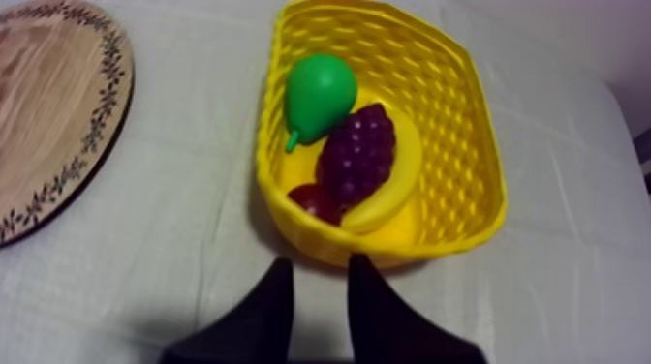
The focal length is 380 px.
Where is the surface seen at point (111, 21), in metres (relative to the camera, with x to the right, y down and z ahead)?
(-0.239, -0.172, 0.322)

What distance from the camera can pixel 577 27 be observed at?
543 mm

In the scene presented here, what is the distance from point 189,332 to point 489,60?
505 millimetres

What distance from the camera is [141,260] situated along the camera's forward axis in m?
0.257

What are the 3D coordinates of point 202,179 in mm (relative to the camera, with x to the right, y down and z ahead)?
(-111, -3, 301)

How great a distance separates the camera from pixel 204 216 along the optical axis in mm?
288

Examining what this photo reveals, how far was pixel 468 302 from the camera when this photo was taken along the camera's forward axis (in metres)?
0.325

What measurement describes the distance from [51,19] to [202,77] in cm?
21.2

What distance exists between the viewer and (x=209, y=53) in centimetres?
35.7

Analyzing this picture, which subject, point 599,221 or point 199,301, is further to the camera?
point 599,221

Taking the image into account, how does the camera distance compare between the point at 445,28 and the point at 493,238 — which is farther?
the point at 445,28

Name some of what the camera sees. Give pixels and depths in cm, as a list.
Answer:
- grapes (356, 153): 29.0 cm
- yellow basket (466, 145): 31.0 cm
- banana (399, 184): 33.3 cm
- pear (320, 91): 30.6 cm

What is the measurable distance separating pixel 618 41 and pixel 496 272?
0.564 meters

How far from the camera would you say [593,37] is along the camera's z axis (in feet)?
1.802

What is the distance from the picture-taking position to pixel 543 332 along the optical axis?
1.101 feet

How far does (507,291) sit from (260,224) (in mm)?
250

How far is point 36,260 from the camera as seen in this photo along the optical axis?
22.5 centimetres

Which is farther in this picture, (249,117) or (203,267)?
(249,117)
